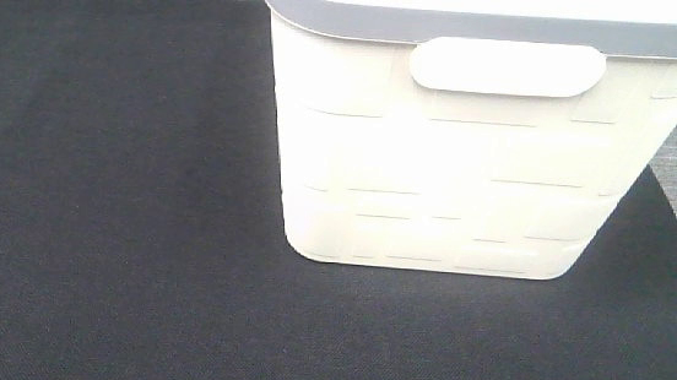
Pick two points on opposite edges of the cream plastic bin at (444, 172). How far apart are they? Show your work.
Real size ≈ 20.1 cm
Edge pixels: (279, 139), (665, 139)
Size in the image = 665 - 279 = 386 px
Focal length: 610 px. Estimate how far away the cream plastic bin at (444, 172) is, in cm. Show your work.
Distance from the camera = focal length · real size / size in the image = 610 · 20.1 / 386 = 31.8 cm
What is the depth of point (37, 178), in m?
0.498
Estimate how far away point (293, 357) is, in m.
0.405
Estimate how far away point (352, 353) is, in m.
0.408
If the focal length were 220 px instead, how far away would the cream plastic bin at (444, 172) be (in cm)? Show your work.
Distance from the camera = focal length · real size / size in the image = 220 · 20.1 / 386 = 11.5 cm
